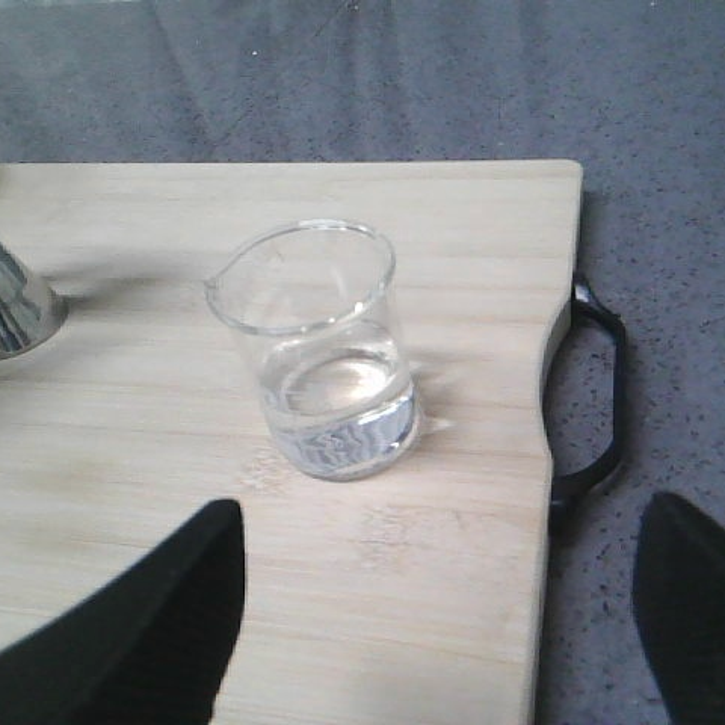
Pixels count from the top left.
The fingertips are 3.3 in off the work surface.
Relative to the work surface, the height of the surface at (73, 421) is 0.6 in.
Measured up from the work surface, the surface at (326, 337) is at 2.8 in.
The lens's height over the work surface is 7.3 in.
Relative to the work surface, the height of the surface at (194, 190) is 0.7 in.
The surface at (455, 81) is 0.0 in above the work surface.
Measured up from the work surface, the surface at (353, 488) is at 0.7 in.
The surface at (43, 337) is 0.6 in above the work surface.
